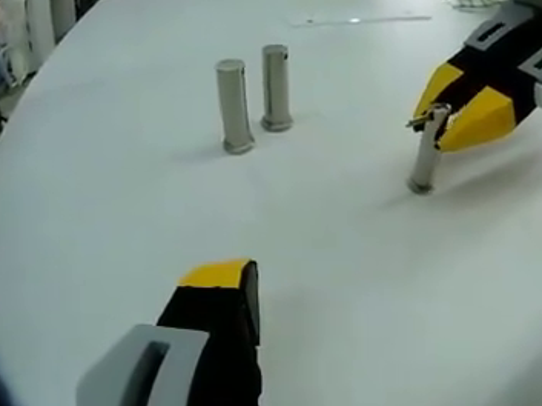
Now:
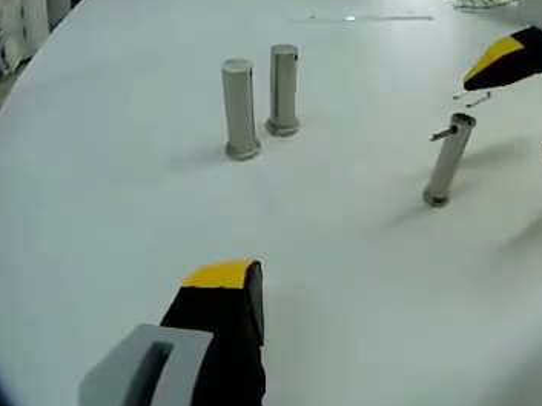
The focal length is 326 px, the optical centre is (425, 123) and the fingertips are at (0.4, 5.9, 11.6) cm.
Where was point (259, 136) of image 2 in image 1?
[253, 132]
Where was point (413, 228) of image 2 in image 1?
[404, 219]
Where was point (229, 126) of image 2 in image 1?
[224, 124]
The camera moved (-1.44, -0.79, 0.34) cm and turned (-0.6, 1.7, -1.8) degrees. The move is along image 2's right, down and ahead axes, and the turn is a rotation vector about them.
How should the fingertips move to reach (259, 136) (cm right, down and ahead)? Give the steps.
Same point in image 1: (253, 132)
Lens distortion: too large to triangulate
Depth ≈ 21.9 cm
Right of the camera ≈ -12.3 cm
Down from the camera ≈ 1.0 cm
Offset = (right, down, depth) - fingertips = (-12.3, 1.0, 21.9) - (0.4, 5.9, 11.6) = (-12.7, -4.9, 10.3) cm
Between the fingers? no
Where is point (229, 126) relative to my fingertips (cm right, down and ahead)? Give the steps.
Same point in image 1: (224, 124)
Lens distortion: too large to triangulate
Depth ≈ 18.4 cm
Right of the camera ≈ -12.7 cm
Down from the camera ≈ 0.2 cm
Offset = (right, down, depth) - fingertips = (-12.7, 0.2, 18.4) - (0.4, 5.9, 11.6) = (-13.1, -5.7, 6.8) cm
Between the fingers? no
